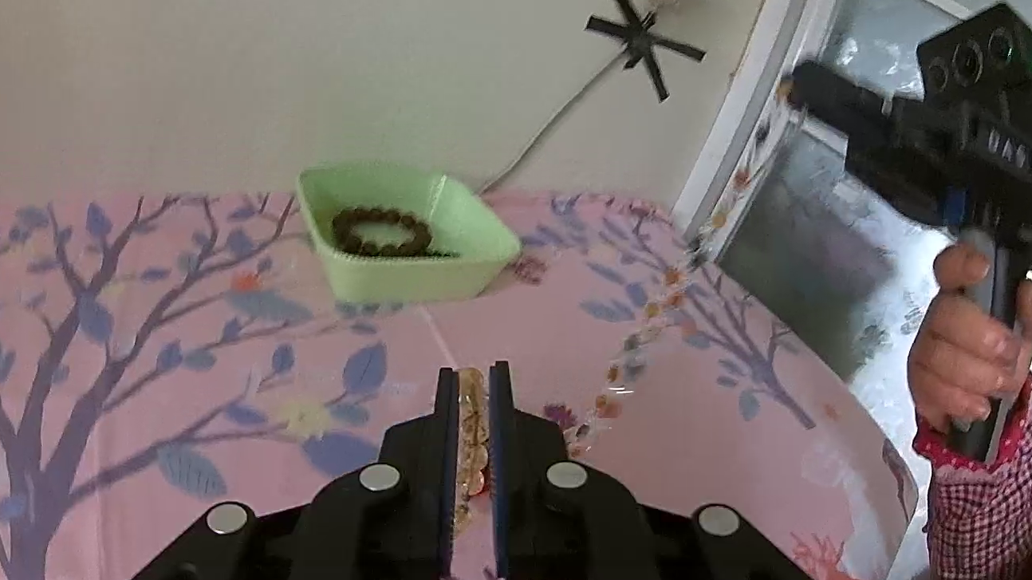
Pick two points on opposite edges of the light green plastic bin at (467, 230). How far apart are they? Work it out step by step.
Actual span ≈ 17.9 cm
Edge pixels: (310, 233), (509, 230)
Apparent span = √((509 − 310)² + (233 − 230)²) = 199 px
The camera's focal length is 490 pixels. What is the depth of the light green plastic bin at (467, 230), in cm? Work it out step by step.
Distance = focal length × actual span / apparent span = 490 × 17.9 / 199 = 44.1 cm
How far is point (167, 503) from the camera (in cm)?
19.6
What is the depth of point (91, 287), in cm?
29.3
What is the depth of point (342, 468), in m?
0.253
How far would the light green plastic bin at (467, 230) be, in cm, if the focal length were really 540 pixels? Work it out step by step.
Distance = focal length × actual span / apparent span = 540 × 17.9 / 199 = 48.6 cm
